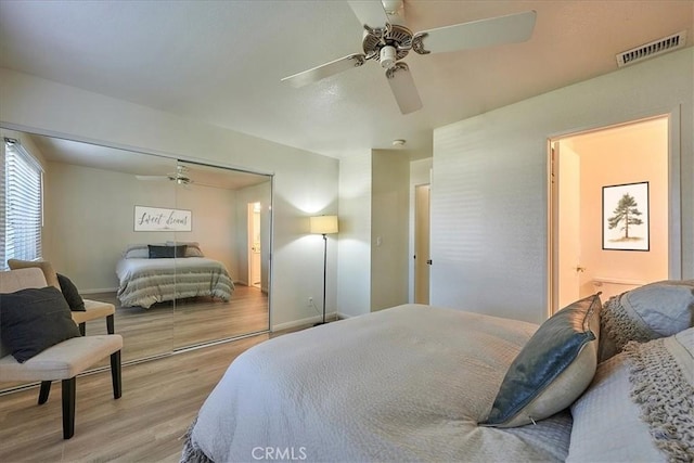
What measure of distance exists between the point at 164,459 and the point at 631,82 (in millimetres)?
3831

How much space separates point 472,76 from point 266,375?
240 cm

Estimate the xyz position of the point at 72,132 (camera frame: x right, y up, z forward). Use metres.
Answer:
(-2.33, 0.84, 2.55)

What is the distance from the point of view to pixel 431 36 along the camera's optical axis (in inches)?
56.9

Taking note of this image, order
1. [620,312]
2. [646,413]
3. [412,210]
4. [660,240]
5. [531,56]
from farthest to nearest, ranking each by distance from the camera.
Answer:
1. [412,210]
2. [660,240]
3. [531,56]
4. [620,312]
5. [646,413]

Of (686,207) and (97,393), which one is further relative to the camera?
(97,393)

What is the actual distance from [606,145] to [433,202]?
2.30 meters

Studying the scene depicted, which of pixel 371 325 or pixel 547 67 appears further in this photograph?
pixel 547 67

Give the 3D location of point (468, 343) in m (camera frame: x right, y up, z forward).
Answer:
(0.58, -0.54, 1.44)

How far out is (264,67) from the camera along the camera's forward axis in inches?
85.6

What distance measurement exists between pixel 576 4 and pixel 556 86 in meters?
0.97

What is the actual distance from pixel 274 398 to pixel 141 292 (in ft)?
9.40

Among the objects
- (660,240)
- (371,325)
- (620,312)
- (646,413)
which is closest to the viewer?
(646,413)

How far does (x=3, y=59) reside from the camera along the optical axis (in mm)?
2135

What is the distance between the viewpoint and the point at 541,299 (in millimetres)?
2533

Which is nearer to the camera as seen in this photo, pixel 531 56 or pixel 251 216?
pixel 531 56

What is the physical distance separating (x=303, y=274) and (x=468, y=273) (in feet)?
7.22

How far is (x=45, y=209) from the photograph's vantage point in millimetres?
2613

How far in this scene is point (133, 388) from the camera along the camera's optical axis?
7.87 feet

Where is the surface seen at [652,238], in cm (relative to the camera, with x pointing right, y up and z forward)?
(338, -7, 334)

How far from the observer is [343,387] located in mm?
1028

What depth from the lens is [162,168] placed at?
314 centimetres

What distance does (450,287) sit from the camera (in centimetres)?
320
